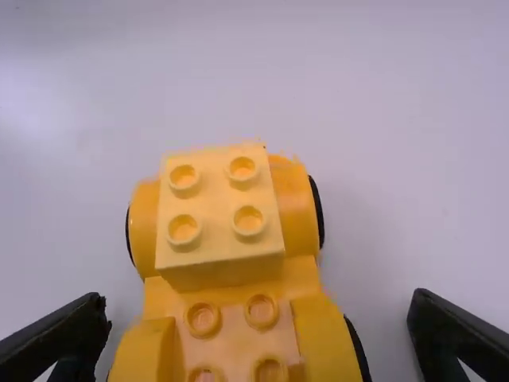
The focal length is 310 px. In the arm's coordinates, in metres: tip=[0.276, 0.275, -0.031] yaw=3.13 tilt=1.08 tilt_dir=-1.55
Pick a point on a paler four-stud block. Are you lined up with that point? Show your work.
Paler four-stud block: at (219, 207)
Spot straight below the gripper: (257, 309)
Error right in the image ≈ -0.009 m
Error up in the image ≈ 0.019 m
Image right, in the arm's axes = (cos(yaw), sin(yaw)) = (cos(3.13), sin(3.13)) = (-1.000, 0.012)
Image up, in the arm's axes = (-sin(yaw), cos(yaw)) = (-0.012, -1.000)
Move = error right · image right + error up · image up = -0.009 · (-1.000, 0.012) + 0.019 · (-0.012, -1.000) = (0.009, -0.019) m
Target = tip + move = (0.276, 0.275) + (0.009, -0.019) = (0.285, 0.256) m
Distance to move = √(0.009² + (-0.019)²) = 0.021 m
Lined up (within 0.02 m)? 0.021 ≥ 0.02, so no
